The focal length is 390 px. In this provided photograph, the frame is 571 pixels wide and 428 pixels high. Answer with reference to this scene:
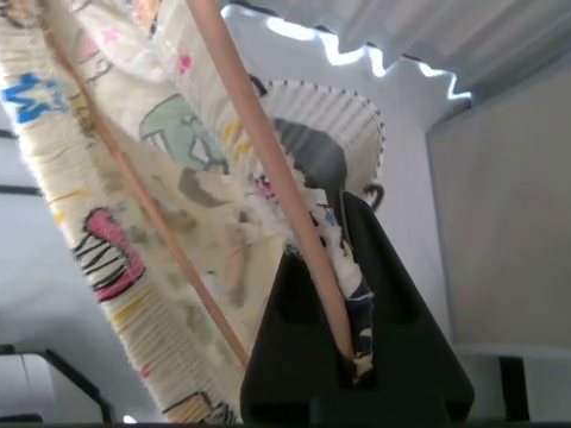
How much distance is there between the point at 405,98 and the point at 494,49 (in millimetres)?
374

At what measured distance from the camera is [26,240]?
94.1 cm

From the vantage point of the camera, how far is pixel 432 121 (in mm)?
1498

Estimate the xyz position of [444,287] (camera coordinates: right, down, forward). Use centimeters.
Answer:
(55.0, 25.3, 130.7)

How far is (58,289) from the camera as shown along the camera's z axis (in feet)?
3.083

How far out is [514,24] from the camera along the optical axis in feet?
4.231

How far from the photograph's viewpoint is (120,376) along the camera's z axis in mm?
940

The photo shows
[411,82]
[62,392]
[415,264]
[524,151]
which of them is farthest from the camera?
[411,82]

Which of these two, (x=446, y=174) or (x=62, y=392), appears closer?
(x=62, y=392)

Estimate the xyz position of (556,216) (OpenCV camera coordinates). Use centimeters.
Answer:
(74.4, 0.8, 102.2)

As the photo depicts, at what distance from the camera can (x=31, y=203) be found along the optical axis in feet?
3.156

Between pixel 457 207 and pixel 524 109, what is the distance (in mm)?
365

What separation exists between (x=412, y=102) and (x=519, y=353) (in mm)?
950

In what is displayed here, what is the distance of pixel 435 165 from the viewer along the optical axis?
1410mm

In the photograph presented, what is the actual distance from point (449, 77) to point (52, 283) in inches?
62.12

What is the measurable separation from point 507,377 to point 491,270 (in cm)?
40.5

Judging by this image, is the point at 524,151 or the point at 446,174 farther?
the point at 446,174

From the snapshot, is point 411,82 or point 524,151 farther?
point 411,82

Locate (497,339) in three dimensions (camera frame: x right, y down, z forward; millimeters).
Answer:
(645, 381, 1136)

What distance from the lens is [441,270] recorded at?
1321 millimetres

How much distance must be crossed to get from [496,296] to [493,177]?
0.375 m

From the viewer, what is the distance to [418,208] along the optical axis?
1.361m

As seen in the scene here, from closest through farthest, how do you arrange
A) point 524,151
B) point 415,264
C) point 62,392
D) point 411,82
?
point 62,392, point 524,151, point 415,264, point 411,82
